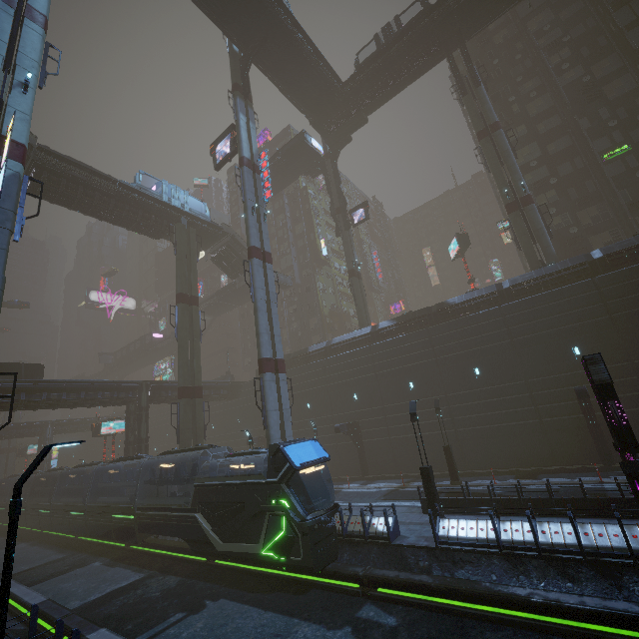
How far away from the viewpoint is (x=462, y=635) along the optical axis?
9.18 meters

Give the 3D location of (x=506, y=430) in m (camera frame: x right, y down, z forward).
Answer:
(14.05, 8.36, 23.98)

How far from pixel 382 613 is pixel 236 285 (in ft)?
141

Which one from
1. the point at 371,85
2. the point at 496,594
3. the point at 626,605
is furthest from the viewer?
the point at 371,85

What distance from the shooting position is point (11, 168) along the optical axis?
1384 centimetres

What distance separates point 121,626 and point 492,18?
5353 centimetres

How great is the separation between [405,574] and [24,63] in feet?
92.8

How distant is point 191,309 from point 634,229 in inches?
1642

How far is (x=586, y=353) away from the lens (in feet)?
72.4

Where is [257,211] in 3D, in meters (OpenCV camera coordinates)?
(-5.37, -9.33, 27.52)

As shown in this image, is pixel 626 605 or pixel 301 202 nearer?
pixel 626 605

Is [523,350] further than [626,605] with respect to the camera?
Yes

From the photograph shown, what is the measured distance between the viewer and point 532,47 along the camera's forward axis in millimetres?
37062

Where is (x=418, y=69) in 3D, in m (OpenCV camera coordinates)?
(11.24, -28.30, 36.16)

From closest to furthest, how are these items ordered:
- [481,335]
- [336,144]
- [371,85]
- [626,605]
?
[626,605] → [481,335] → [371,85] → [336,144]

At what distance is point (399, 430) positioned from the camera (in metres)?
28.9

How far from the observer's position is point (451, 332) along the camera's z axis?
2748cm

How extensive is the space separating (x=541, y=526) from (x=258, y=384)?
33.6m

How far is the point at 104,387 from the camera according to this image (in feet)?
97.9

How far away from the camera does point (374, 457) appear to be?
30.1m

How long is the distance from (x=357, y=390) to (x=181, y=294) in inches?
780

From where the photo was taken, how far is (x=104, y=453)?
3788 centimetres

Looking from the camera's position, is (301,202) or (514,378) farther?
(301,202)
